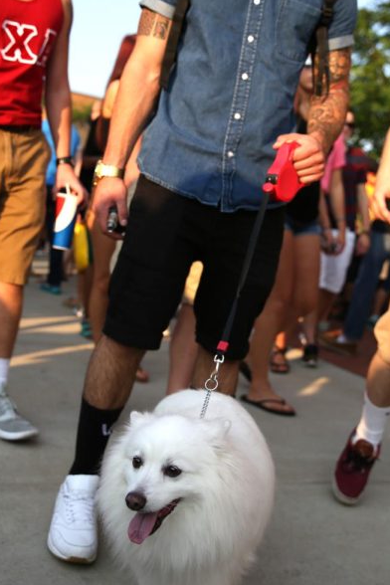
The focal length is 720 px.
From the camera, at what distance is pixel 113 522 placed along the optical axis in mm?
2057

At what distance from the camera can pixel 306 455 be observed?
376 cm

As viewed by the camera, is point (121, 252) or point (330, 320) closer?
point (121, 252)

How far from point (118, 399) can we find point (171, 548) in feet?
2.34

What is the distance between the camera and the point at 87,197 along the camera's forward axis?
352cm

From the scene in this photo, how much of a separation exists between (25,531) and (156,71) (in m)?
1.69

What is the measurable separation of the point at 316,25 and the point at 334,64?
0.15 meters

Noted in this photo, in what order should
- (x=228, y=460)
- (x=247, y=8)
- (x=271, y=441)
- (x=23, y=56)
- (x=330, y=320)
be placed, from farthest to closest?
(x=330, y=320), (x=271, y=441), (x=23, y=56), (x=247, y=8), (x=228, y=460)

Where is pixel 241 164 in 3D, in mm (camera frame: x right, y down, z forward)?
(159, -441, 2490)

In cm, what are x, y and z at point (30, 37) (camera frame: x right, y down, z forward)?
(-73, -113, 314)

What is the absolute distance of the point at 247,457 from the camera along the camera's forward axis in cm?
218

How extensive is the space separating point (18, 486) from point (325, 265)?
5.05m

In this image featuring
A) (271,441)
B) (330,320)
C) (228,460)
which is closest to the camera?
(228,460)

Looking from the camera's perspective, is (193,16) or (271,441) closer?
(193,16)

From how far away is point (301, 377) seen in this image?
5.69m

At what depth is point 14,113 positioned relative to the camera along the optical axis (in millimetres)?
3174

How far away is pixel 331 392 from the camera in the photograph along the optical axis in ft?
17.4

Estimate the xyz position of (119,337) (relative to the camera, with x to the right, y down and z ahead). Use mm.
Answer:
(-260, 156, 2501)

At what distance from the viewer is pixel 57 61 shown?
340cm

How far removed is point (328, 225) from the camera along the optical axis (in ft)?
21.1

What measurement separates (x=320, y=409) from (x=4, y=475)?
2.43 metres

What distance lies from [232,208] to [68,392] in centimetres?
214

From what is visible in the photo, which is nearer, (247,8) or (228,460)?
(228,460)
